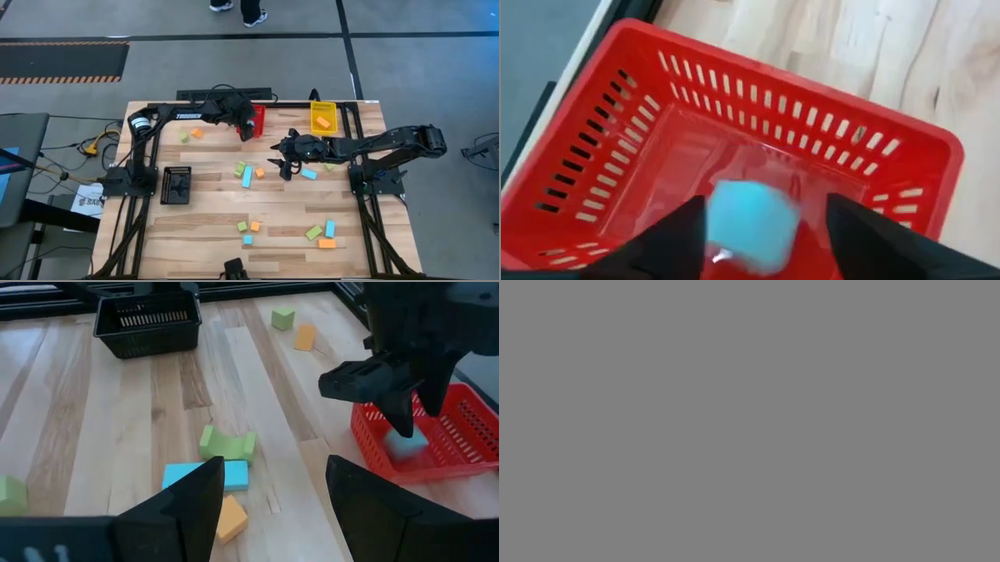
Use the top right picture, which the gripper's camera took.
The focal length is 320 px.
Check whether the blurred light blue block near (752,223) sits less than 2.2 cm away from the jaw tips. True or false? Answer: false
